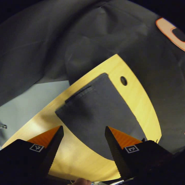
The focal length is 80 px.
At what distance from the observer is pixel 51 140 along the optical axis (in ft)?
0.28

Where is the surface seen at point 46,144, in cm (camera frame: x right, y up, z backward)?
(-5.6, -7.4, -7.1)

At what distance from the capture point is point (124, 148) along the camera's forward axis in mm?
69

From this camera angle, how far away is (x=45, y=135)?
9.3 centimetres

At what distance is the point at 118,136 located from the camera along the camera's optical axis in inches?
4.14

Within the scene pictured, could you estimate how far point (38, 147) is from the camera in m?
0.06

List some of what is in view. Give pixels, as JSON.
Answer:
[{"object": "table", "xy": [75, 156]}]

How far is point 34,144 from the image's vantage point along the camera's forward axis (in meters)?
0.06

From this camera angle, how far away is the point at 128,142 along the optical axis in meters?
0.08

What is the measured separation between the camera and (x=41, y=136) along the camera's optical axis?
8.7 centimetres
